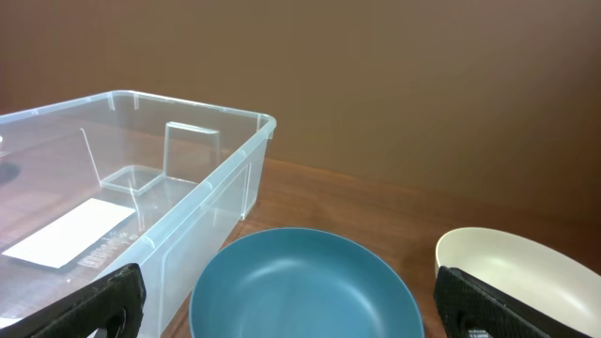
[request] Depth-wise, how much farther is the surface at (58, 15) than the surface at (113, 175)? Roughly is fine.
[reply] The surface at (58, 15) is 0.14 metres farther back.
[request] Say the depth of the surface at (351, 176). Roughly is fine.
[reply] 0.62 metres.
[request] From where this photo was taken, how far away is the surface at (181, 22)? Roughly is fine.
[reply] Approximately 0.59 metres.
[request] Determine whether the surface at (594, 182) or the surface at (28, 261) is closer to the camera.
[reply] The surface at (28, 261) is the nearer one.
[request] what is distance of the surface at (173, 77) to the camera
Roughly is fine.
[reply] Close to 0.64 metres.
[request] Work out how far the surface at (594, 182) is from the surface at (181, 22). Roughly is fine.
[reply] Approximately 0.82 metres.
